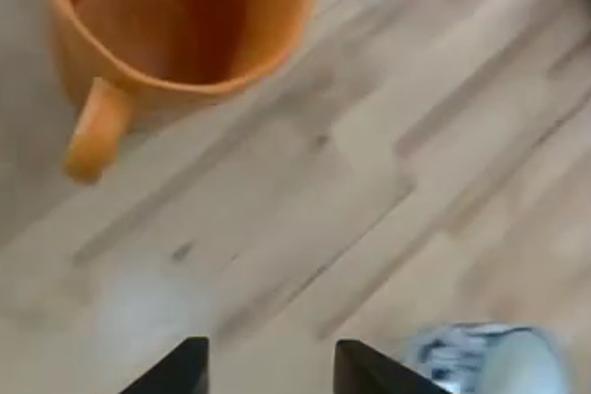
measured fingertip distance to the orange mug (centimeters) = 22.1
